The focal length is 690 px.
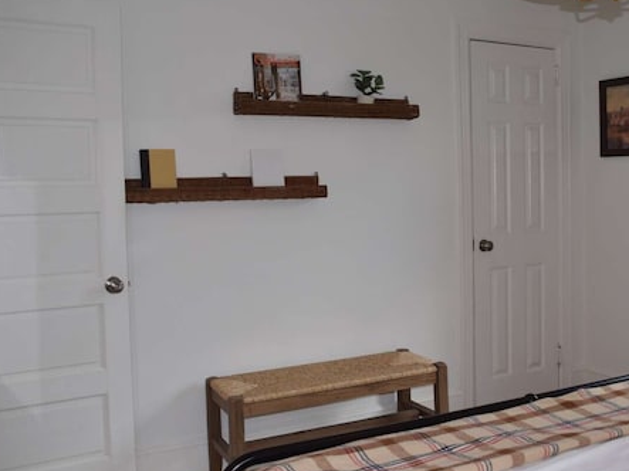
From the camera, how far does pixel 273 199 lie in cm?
338

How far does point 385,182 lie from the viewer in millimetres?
3735

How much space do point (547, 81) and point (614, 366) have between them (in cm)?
182

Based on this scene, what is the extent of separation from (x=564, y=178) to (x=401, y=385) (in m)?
1.90

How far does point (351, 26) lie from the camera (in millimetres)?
3612

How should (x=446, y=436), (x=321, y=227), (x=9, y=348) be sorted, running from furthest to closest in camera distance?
(x=321, y=227) → (x=9, y=348) → (x=446, y=436)

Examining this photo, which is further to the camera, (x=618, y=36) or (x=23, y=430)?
(x=618, y=36)

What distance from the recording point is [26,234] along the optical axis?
114 inches

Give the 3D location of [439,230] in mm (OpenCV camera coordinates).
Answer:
(717, -28, 3905)

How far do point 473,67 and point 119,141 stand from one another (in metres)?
2.06

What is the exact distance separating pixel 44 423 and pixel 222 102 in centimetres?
161

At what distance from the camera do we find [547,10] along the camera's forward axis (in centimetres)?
415

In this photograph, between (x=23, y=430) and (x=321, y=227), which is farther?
(x=321, y=227)

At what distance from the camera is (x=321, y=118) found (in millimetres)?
3546

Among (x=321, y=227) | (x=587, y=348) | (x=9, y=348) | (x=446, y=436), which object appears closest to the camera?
(x=446, y=436)

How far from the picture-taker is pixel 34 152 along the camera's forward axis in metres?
2.90

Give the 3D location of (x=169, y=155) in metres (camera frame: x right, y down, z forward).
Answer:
(-0.65, -0.36, 3.15)

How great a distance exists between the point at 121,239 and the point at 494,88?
2305 millimetres

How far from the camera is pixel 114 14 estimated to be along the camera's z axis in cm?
301

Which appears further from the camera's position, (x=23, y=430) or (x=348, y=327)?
(x=348, y=327)

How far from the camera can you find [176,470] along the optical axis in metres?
3.30

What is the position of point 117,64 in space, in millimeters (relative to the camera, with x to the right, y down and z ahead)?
(-840, -733, 3011)

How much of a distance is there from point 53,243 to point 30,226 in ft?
0.36
